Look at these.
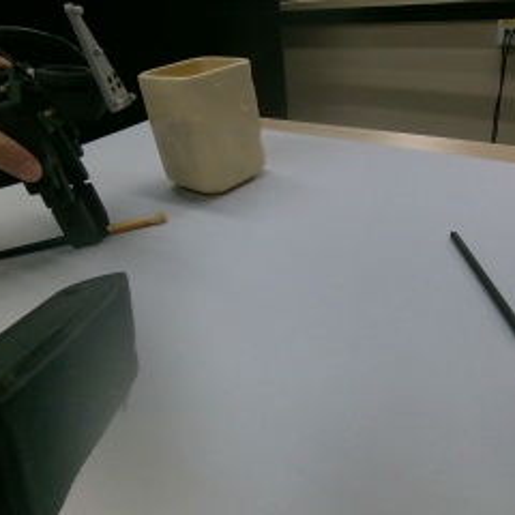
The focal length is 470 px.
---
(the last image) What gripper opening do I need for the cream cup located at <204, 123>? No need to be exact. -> 4 inches.
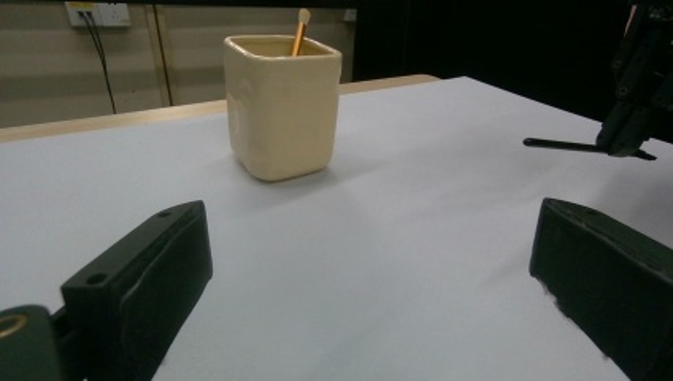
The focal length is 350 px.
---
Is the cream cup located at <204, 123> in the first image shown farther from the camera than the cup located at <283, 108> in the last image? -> Yes.
